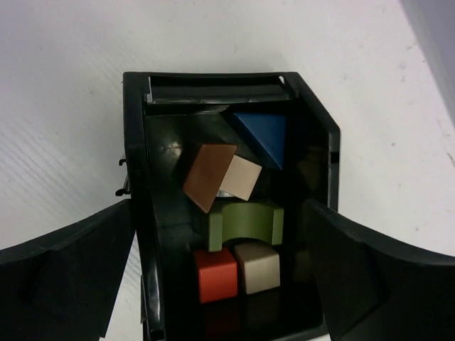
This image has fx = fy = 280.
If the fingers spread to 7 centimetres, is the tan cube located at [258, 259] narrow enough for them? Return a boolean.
True
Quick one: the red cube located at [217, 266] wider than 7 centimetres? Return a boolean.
False
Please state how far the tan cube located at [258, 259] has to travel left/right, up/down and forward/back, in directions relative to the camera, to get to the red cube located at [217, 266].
3.1 centimetres to the left, then 0.2 centimetres down, then 0.9 centimetres back
